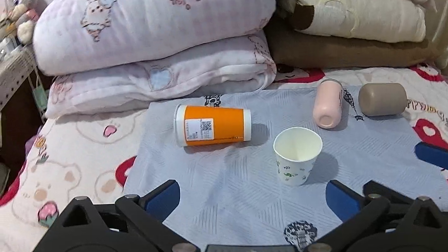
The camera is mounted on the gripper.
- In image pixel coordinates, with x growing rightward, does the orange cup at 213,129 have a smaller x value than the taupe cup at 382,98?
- yes
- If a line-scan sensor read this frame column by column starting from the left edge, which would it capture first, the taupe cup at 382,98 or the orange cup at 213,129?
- the orange cup
